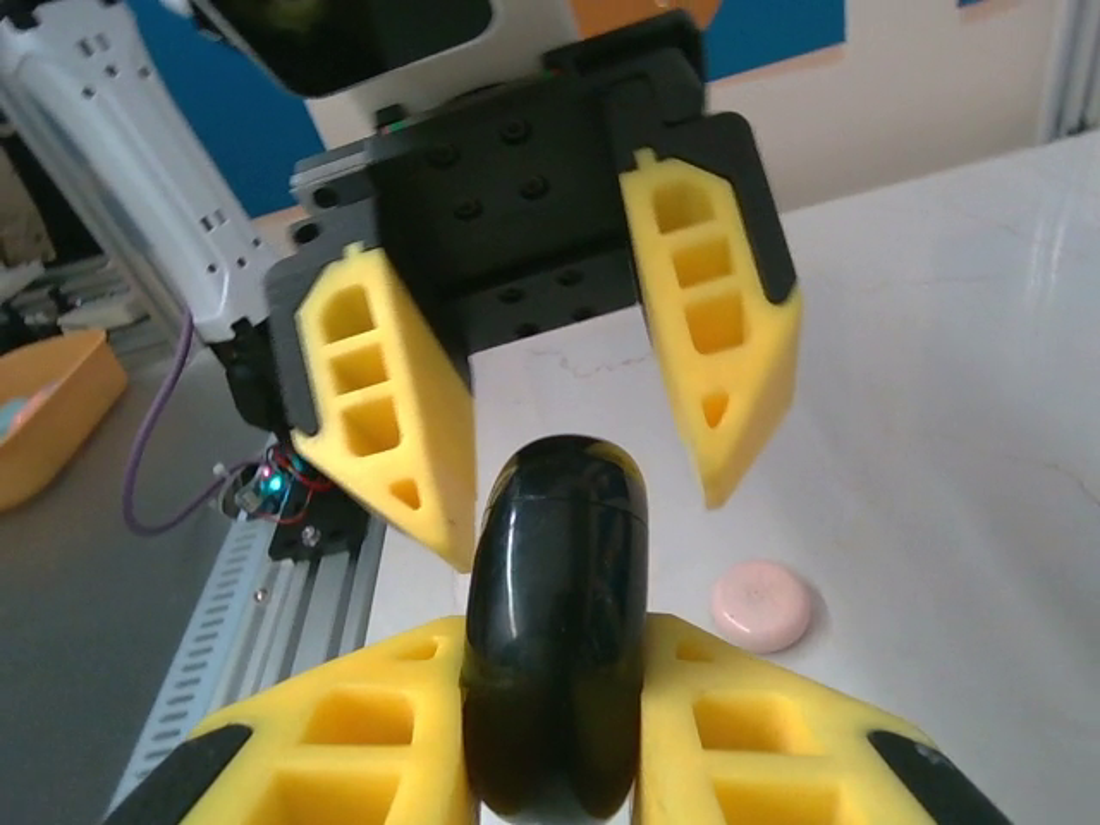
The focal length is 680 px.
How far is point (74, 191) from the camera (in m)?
0.697
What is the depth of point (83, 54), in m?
0.363
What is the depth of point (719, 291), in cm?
12.1
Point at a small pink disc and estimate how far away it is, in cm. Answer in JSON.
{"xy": [767, 605], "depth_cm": 33.0}
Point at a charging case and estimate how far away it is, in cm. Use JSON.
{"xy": [554, 653], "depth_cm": 6.6}
